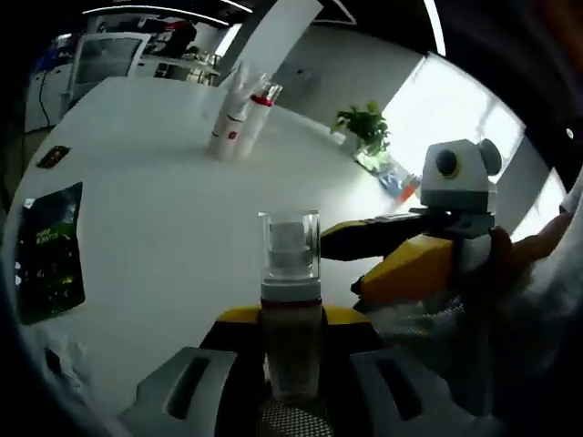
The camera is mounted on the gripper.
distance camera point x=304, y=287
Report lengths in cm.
Estimated at 8 cm.
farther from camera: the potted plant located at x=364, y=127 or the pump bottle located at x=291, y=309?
The potted plant is further.
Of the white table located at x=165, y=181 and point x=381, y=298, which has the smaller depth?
point x=381, y=298
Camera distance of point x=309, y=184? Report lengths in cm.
44 cm, roughly.
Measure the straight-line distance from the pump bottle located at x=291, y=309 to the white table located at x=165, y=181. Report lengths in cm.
About 24 cm, straight-line.
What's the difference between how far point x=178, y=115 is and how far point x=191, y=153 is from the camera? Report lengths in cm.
Around 8 cm, I think.
